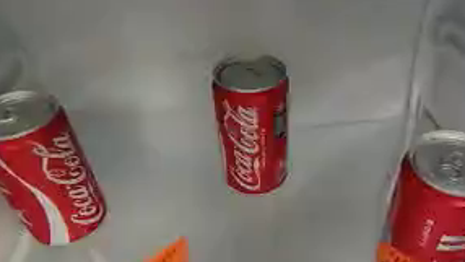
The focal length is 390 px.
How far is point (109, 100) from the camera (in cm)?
37.9
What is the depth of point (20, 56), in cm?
32.6
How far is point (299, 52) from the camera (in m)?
0.376
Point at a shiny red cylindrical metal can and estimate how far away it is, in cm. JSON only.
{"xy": [23, 139], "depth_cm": 23.4}
